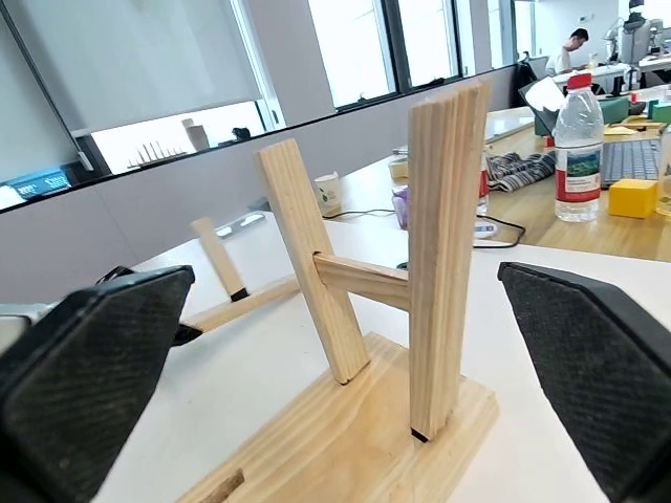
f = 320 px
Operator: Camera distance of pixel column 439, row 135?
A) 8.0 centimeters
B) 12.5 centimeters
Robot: B)
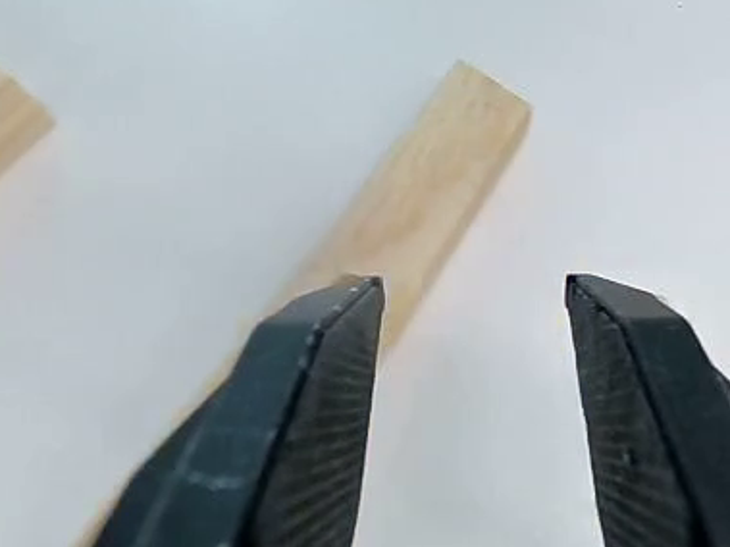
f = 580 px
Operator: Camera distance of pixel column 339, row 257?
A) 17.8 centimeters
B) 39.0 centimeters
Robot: A)
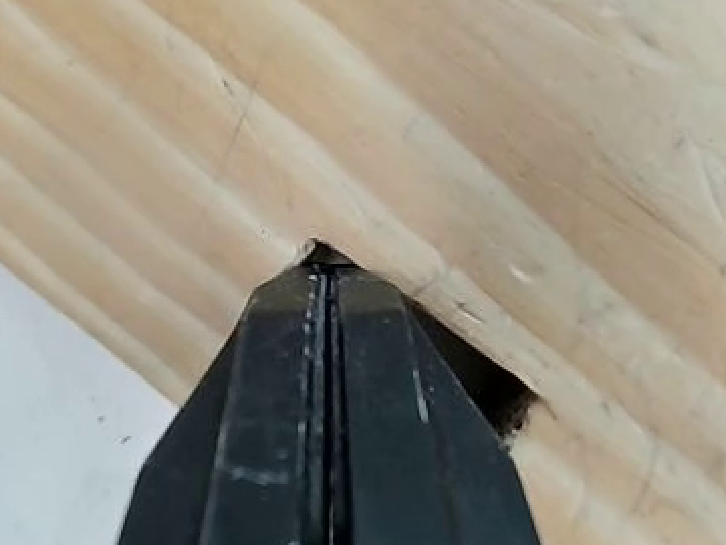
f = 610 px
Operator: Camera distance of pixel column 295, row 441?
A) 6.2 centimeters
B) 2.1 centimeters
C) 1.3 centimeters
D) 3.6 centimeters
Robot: A)
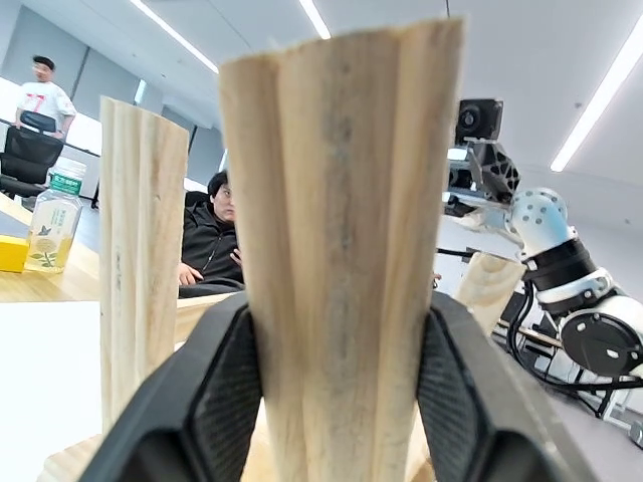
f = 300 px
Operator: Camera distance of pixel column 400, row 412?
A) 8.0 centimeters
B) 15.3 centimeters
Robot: A)
